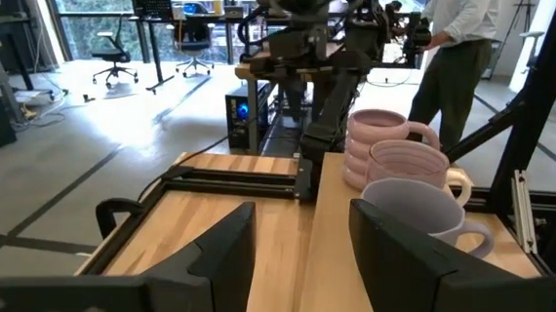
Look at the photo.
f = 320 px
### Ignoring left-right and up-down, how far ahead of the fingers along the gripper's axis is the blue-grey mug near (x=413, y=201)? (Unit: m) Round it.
Roughly 0.19 m ahead of the tips.

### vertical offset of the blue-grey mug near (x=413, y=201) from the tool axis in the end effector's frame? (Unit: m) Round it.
It's 0.09 m down.

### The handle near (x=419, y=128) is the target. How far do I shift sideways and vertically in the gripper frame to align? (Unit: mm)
The gripper should go 187 mm right and 50 mm down.

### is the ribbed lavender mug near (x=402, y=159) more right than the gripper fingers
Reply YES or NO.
YES

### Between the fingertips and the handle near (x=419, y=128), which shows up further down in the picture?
The fingertips are further down in the picture.

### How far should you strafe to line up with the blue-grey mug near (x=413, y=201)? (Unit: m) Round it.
Something like 0.13 m right.

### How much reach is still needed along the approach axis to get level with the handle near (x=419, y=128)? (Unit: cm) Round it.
Still 32 cm.

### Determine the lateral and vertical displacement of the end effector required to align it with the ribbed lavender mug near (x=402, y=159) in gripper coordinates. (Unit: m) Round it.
Go 0.14 m right and 0.07 m down.

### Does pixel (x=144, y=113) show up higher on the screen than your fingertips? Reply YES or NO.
YES.

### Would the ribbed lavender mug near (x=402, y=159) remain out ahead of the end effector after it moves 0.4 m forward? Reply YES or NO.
NO

